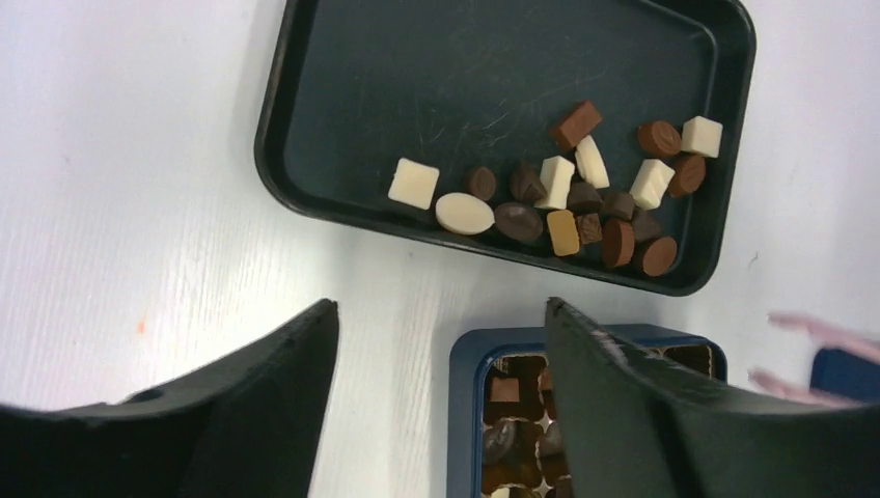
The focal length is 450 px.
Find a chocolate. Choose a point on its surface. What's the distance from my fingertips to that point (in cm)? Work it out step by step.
Where the fingertips would meet: pixel (441, 306), depth: about 14.9 cm
Chocolate: pixel (578, 123), depth: about 32.0 cm
Forward = object depth - fingertip depth = 32.0 - 14.9 = 17.1 cm
Right of the fingertips: about 9.6 cm
Down from the fingertips: about -10.9 cm
Straight-line distance = sqrt(forward^2 + right^2 + down^2) = sqrt(17.1^2 + 9.6^2 + (-10.9)^2) = 22.4 cm
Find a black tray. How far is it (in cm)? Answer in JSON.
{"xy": [435, 82], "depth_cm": 30.6}
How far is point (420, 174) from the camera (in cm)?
28.7
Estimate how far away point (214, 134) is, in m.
0.270
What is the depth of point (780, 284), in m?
0.396
